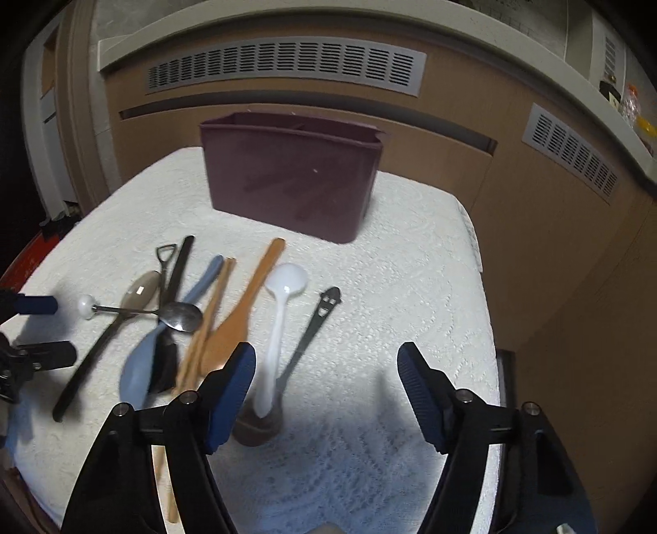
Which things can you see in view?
A purple bin, a white spoon, a wooden spoon, a blue-grey spoon, metal spoons, wooden sticks, a white tablecloth, wall vents and black grippers.
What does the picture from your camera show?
A pile of spoons and other utensils lies on a table with a textured white cloth, in front of a dark purple bin, with black gripper fingers at the bottom edge.
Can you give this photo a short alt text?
Assorted kitchen utensils and a purple bin on a white-covered table.
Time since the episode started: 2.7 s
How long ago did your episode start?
2.7 s ago
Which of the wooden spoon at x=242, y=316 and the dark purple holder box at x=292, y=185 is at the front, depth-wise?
the wooden spoon
